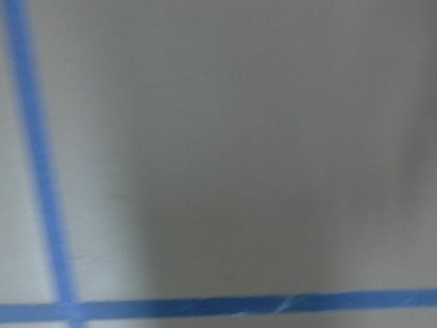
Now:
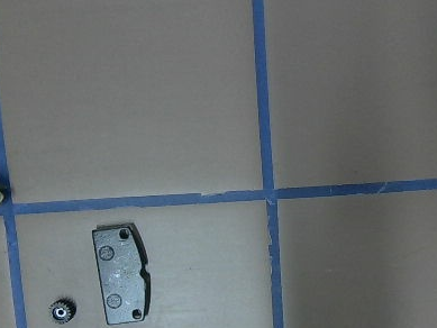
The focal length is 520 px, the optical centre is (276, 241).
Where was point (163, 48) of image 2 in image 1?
out of view
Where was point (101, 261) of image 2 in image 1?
out of view
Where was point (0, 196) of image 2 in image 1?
out of view
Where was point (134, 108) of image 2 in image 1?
out of view
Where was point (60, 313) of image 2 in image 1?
out of view
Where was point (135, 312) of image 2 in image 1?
out of view
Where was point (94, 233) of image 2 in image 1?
out of view
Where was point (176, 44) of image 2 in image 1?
out of view
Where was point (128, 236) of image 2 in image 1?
out of view
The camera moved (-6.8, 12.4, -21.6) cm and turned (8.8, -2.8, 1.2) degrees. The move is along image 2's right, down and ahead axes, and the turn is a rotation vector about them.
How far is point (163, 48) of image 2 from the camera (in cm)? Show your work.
Match in image 1: out of view, so can't triangulate
Estimated depth: about 45.7 cm
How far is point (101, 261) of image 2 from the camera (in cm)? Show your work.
Match in image 1: out of view, so can't triangulate
Estimated depth: about 47.0 cm
